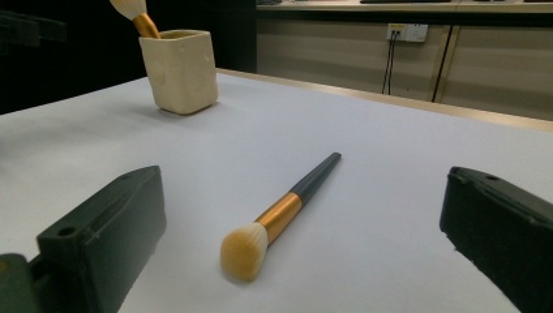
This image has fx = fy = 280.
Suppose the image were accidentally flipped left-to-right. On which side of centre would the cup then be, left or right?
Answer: Right.
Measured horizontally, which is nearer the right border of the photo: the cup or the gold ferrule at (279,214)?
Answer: The gold ferrule.
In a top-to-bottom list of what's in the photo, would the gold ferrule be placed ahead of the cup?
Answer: No.
